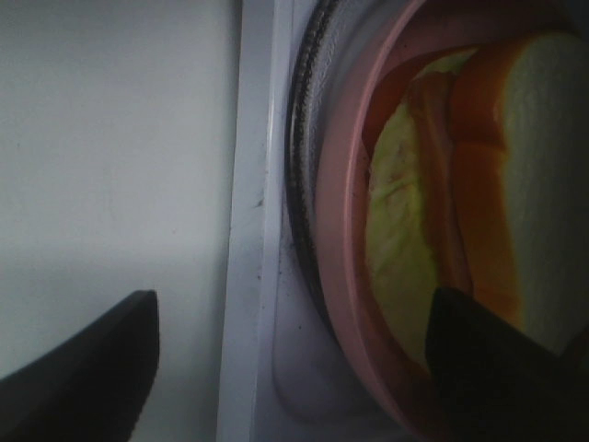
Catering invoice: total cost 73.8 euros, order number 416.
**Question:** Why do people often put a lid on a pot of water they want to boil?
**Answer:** To trap heat so it boils faster

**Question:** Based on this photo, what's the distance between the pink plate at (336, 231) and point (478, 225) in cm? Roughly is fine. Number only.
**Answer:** 7

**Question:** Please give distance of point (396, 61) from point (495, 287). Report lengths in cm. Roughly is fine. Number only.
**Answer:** 10

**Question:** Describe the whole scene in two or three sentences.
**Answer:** A pink dish holding bread and a leafy green filling, like a sandwich, sits on the right beside a dark ring. A pale, flat surface fills the left, with a grey raised strip running down the middle. Two dark, blurry gripper fingers show near the bottom, and the lighting is dim.

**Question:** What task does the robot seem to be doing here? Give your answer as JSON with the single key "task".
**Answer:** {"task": "handling a dish with food on it"}

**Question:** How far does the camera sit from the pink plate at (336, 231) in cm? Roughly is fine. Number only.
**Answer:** 15

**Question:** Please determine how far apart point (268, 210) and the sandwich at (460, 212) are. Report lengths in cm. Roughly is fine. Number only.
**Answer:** 8

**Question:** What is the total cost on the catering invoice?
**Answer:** The total cost is 73.8 euros.

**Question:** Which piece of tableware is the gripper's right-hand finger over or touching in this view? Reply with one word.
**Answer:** Plate

